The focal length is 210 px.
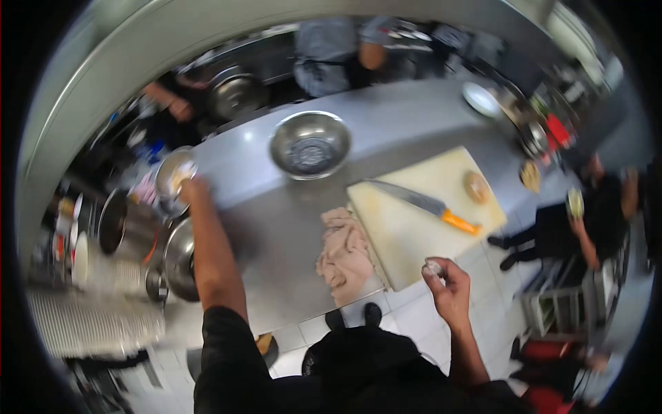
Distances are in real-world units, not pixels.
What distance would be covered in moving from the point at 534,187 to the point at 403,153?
2.123 feet

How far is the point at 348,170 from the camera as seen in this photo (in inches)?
27.57

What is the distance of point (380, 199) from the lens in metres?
0.550

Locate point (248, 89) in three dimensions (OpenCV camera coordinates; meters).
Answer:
(-0.558, -0.759, 1.089)

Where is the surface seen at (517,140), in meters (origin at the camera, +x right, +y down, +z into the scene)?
(0.895, -0.346, 0.717)

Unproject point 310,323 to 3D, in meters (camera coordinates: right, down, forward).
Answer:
(-0.169, 0.723, 1.207)

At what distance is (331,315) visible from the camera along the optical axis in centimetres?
121.7

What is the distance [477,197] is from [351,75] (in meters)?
0.645

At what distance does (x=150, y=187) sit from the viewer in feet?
1.941

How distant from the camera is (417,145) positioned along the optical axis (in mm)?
670

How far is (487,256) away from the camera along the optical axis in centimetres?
134.5

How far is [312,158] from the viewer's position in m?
0.607

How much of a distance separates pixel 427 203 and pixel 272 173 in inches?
18.93

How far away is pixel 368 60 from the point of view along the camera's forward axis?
1.942 ft

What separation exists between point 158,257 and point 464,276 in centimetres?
70.2

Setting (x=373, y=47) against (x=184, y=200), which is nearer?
(x=184, y=200)

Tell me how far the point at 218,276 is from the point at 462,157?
752mm

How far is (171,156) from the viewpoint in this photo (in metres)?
0.503

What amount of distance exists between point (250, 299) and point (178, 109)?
950mm
